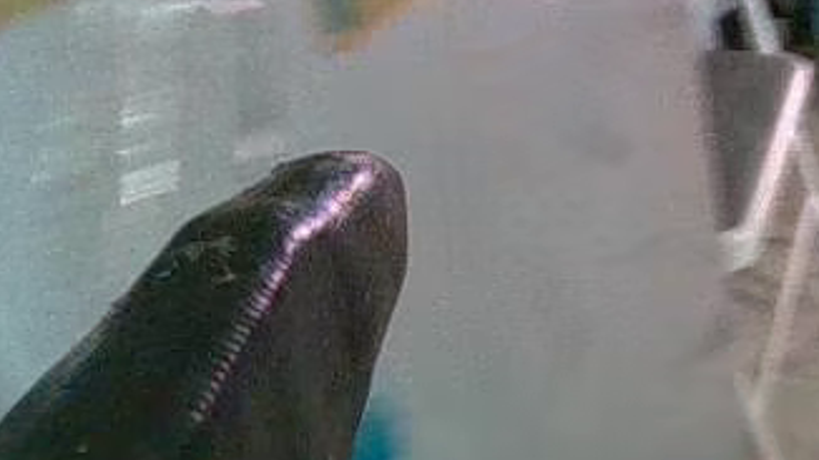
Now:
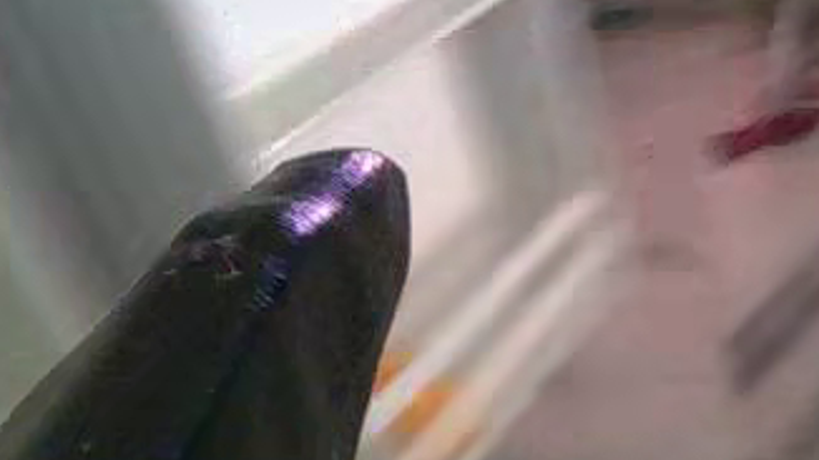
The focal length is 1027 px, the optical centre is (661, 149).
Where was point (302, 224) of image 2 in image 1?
on the gripper
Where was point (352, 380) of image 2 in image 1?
on the gripper
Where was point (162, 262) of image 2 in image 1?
on the gripper
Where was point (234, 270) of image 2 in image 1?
on the gripper
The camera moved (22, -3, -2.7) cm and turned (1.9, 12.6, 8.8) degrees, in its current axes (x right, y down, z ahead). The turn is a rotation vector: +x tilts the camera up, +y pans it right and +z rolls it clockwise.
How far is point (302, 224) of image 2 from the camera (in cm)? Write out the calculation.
Same point in image 1: it moves with the camera, so can't triangulate
Estimated depth ≈ 8.3 cm
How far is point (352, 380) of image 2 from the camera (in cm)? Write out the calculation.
Same point in image 1: it moves with the camera, so can't triangulate
Estimated depth ≈ 8.1 cm
